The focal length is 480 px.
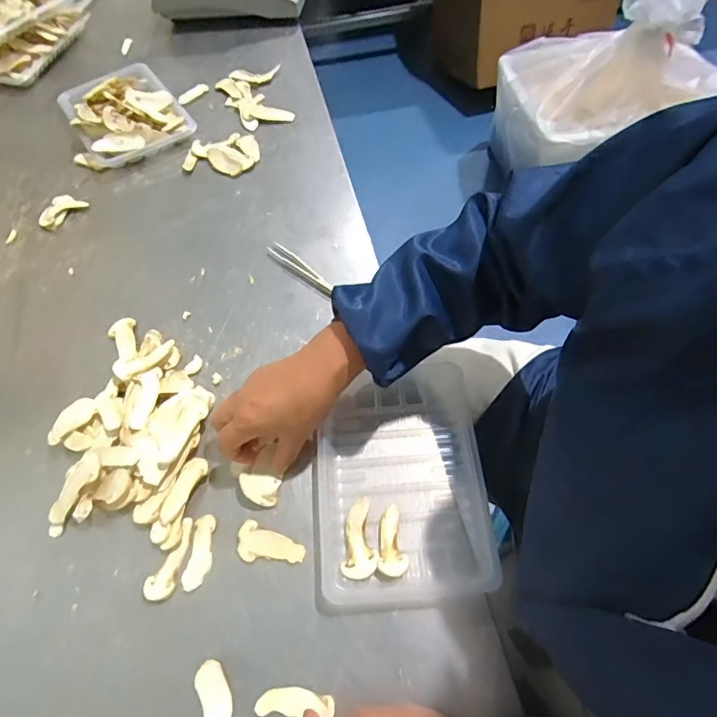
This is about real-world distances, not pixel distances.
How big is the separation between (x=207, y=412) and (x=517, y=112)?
1.275m

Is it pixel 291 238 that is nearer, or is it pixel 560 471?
pixel 560 471

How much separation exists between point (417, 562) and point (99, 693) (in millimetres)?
273

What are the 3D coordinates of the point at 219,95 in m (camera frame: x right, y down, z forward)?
(-0.214, -0.405, 0.741)

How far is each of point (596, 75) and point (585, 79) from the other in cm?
2.8

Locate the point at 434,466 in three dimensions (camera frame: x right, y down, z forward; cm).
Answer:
(7.2, 10.2, 45.4)

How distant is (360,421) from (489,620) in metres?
0.205

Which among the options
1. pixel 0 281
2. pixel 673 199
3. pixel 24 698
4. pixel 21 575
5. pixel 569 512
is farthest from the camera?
pixel 0 281

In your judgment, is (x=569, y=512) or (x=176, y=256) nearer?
(x=569, y=512)

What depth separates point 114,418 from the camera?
472mm

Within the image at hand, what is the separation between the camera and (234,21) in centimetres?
82.9

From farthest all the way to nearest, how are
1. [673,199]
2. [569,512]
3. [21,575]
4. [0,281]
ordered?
[0,281]
[21,575]
[569,512]
[673,199]

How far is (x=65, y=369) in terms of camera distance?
524 mm

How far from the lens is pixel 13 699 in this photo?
1.233ft

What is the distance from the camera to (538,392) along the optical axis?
1.690 feet

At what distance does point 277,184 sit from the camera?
2.124ft

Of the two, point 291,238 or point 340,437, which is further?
point 291,238

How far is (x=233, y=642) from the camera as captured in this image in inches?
15.55

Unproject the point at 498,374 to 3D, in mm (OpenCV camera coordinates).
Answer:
(164, 19, 563)

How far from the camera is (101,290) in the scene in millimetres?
577

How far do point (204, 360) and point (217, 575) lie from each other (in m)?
0.219

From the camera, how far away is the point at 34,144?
708mm

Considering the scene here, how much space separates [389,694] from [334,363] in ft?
0.862
